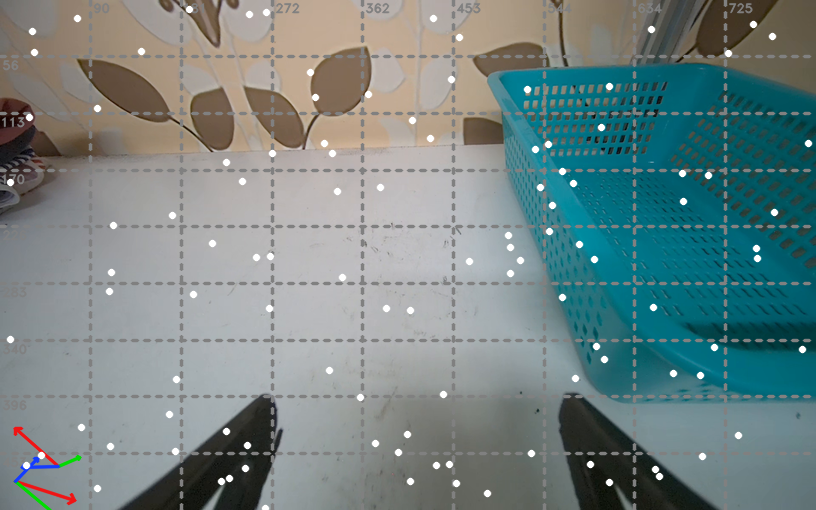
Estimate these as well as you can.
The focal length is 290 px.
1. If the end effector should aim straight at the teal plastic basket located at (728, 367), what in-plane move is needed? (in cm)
Move 9.6 centimetres to the right and 1.9 centimetres up to align with the teal plastic basket located at (728, 367).
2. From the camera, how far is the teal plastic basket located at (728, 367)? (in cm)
Approximately 8.7 centimetres.
